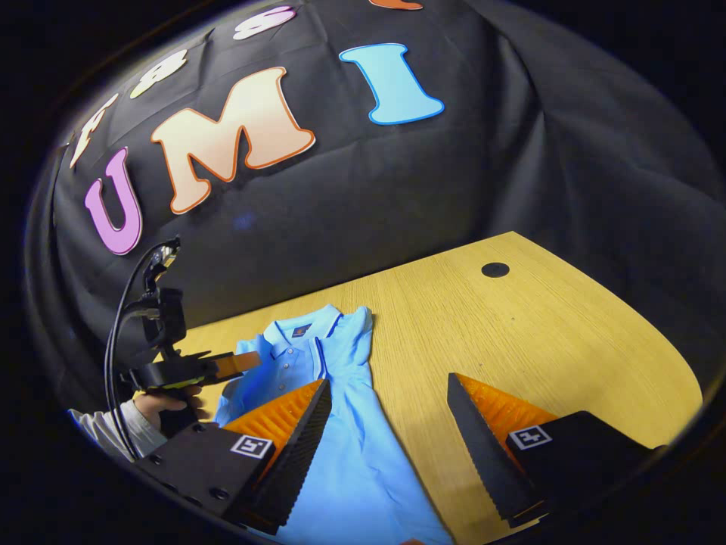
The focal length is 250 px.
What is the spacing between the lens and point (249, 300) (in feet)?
1.84

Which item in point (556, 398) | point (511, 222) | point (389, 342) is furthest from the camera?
point (511, 222)

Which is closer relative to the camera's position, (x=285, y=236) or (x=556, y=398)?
(x=556, y=398)

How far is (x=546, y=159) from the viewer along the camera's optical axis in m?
0.46

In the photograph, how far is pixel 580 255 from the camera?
1.880 feet

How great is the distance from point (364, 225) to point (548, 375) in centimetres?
44.8

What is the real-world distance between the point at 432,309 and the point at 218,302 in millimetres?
526

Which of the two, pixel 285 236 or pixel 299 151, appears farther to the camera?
pixel 285 236

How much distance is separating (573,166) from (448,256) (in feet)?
1.69

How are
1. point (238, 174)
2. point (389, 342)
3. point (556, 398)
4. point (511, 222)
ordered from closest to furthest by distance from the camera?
point (556, 398) < point (389, 342) < point (238, 174) < point (511, 222)

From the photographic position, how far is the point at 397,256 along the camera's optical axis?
0.55m

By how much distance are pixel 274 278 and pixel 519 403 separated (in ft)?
1.77

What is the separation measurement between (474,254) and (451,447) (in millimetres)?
436

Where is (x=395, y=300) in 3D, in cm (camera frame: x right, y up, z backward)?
(6.0, -5.7, -43.8)

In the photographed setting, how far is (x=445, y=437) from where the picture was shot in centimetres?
18.3

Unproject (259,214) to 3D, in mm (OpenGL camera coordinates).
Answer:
(-219, 137, -460)

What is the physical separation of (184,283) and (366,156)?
56.4cm

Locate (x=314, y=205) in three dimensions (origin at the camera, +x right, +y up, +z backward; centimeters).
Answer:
(-9.9, 15.3, -46.8)

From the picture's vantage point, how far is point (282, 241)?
0.50 metres

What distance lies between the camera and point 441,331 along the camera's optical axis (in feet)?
1.08

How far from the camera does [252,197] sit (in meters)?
0.44

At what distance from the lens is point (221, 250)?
486 millimetres
